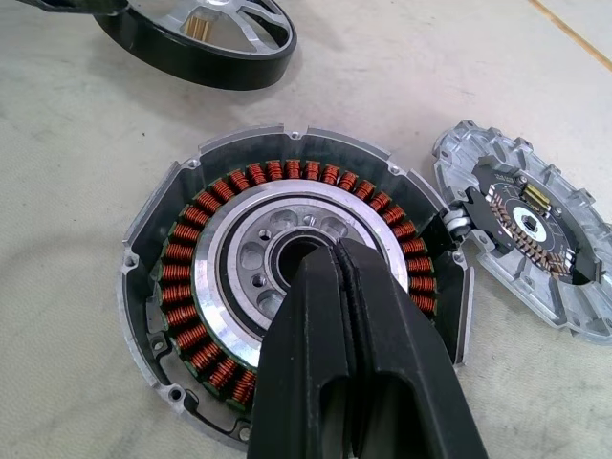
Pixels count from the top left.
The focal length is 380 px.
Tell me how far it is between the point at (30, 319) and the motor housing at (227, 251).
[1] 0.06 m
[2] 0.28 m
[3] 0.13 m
1
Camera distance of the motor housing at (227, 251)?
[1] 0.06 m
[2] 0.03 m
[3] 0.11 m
3
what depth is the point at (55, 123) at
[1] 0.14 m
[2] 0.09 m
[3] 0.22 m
1
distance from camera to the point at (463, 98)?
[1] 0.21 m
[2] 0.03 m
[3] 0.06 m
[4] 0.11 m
1
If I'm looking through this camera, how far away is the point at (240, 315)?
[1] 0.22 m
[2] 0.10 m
2
